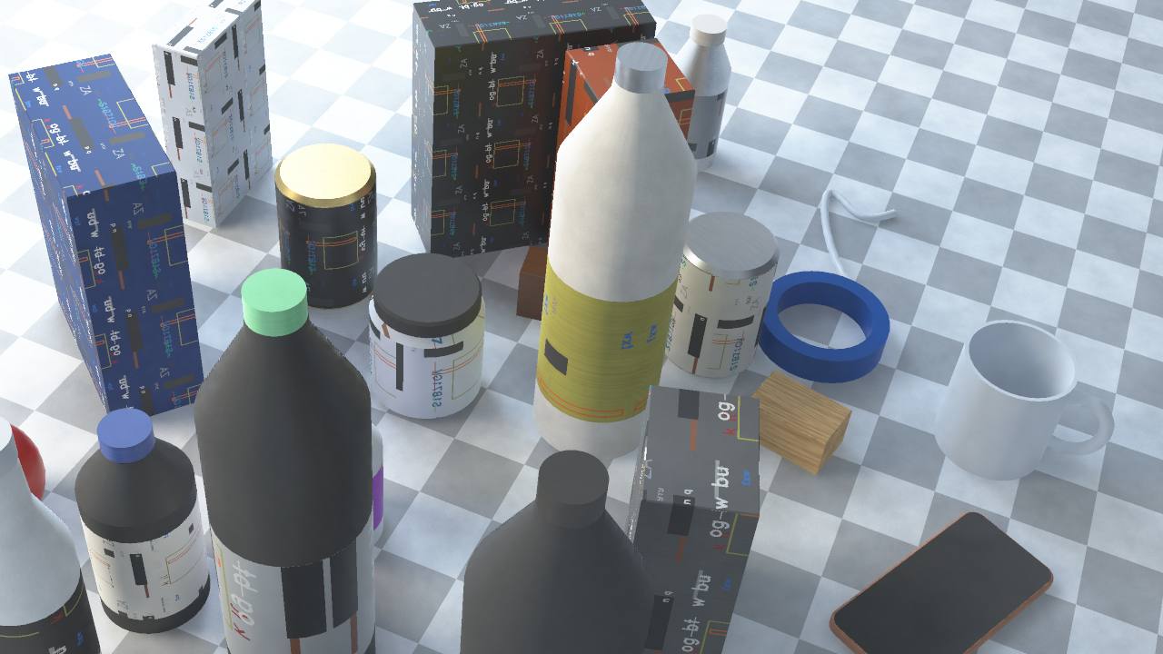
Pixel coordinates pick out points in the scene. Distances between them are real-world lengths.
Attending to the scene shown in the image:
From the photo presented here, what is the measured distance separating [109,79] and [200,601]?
348 mm

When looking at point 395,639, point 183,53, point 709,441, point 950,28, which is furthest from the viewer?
point 950,28

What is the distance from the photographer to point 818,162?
4.291 feet

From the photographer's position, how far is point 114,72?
96.1 cm

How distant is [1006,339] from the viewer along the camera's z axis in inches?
41.62

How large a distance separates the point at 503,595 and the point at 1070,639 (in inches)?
19.19

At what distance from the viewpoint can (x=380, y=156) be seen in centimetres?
125.7

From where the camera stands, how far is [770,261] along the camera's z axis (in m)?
1.034

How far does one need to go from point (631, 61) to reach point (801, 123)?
0.541 metres

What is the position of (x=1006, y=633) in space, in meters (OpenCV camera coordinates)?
(0.280, 0.202, 0.951)

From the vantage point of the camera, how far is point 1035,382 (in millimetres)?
1068

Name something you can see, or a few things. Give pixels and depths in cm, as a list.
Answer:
- can (328, 222): 104.9 cm

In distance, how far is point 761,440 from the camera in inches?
41.26

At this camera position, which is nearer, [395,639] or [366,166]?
[395,639]

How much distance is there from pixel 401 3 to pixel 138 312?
0.588 metres

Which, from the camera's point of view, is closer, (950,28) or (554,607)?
(554,607)

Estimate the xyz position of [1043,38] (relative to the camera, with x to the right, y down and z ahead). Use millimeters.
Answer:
(480, -300, 1497)

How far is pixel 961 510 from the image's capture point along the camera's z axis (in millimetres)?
1024
